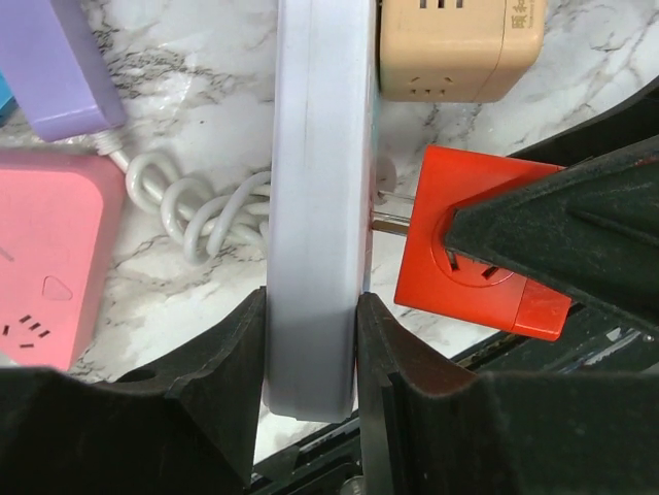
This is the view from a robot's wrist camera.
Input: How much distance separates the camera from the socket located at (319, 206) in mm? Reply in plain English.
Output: The socket located at (319, 206) appears at a camera distance of 128 mm.
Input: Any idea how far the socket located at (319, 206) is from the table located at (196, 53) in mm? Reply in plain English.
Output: The socket located at (319, 206) and the table located at (196, 53) sit about 156 mm from each other.
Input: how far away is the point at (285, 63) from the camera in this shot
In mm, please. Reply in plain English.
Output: As far as I can tell, the point at (285, 63) is 127 mm from the camera.
